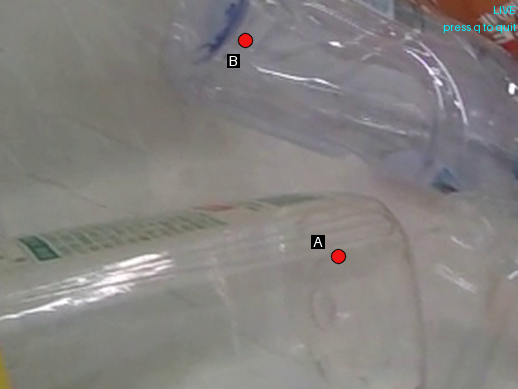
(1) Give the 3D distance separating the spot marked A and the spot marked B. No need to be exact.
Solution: Approximately 57 millimetres.
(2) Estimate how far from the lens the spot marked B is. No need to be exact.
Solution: Estimated at 176 millimetres.
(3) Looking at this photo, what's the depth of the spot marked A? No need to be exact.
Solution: Around 165 millimetres.
